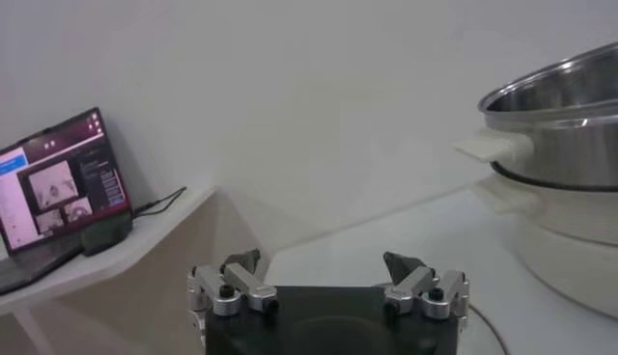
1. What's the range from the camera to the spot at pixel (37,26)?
68.3 centimeters
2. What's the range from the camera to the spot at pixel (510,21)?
59.7 centimeters
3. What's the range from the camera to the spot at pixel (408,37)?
62.3 centimeters
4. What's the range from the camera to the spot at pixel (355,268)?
56.9 centimeters
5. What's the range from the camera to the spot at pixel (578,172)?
26.7 centimeters
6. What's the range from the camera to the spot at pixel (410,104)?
65.6 centimeters
